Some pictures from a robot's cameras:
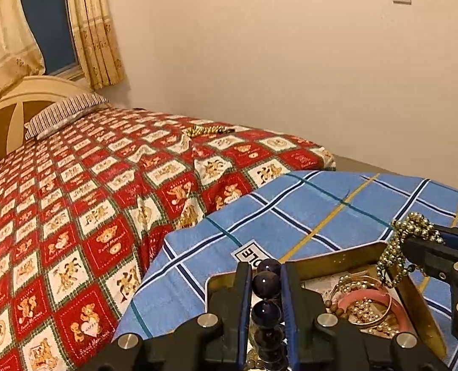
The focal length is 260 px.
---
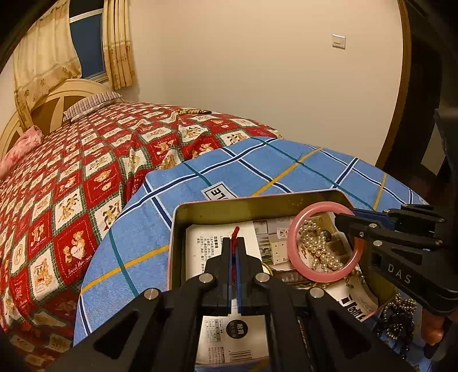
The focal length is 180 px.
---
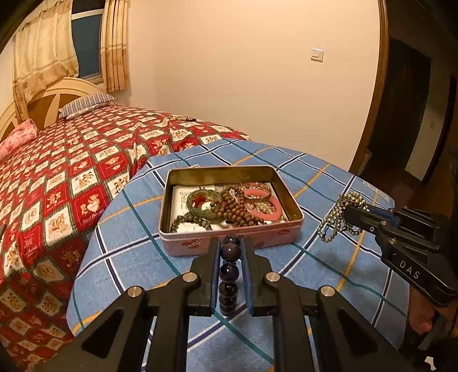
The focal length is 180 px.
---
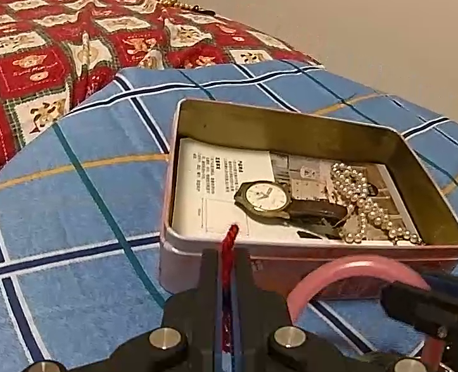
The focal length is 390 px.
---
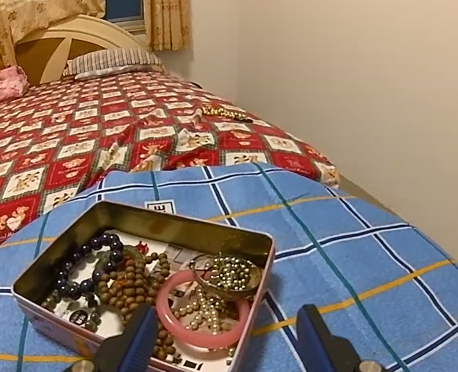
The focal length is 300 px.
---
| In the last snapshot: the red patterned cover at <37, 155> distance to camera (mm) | 541 |
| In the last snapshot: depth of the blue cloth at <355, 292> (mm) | 253 |
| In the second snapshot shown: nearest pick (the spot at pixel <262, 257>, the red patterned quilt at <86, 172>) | spot at pixel <262, 257> |
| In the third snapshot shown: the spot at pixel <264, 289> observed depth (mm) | 69 |
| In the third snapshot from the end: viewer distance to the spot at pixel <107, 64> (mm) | 1350 |
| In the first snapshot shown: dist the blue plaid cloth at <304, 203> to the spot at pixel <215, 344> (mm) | 320 |
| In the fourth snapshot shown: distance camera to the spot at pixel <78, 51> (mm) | 440 |
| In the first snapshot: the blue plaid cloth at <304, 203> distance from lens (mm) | 366 |
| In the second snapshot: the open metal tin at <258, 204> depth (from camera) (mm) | 191 |
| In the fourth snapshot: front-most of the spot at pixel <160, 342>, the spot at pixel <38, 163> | spot at pixel <160, 342> |
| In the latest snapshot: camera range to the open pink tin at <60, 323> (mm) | 177 |
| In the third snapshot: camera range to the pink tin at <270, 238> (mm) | 237 |
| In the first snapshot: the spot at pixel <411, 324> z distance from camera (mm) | 186 |
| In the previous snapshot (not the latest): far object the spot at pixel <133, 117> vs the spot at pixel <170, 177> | spot at pixel <133, 117> |
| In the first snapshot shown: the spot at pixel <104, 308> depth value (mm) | 297 |
